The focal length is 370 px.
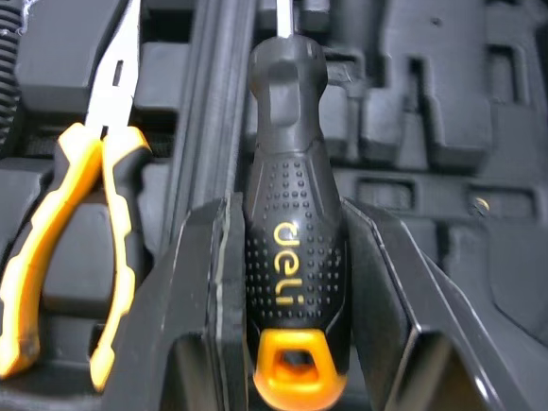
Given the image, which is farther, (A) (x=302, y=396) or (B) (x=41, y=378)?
(B) (x=41, y=378)

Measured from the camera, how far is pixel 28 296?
0.417 ft

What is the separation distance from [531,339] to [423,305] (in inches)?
4.05

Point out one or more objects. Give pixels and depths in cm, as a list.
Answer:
- orange cap (299, 390): 7.3 cm

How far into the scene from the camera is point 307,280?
0.241 feet

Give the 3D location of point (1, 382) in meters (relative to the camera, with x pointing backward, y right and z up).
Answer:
(-0.121, -0.091, -0.059)

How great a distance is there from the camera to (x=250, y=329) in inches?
2.97

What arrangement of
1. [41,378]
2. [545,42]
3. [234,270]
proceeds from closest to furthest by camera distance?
[234,270]
[41,378]
[545,42]

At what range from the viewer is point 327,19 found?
152mm

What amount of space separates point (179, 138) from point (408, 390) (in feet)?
0.347

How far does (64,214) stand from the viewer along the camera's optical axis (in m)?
0.133

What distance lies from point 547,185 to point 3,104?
8.50 inches

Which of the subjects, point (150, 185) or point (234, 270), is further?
point (150, 185)

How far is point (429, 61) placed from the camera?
14.6 cm

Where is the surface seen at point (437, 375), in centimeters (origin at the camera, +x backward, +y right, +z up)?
(-5.7, 2.5, -2.6)

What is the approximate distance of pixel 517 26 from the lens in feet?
0.542

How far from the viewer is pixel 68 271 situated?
130 millimetres

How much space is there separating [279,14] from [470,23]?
9.2cm
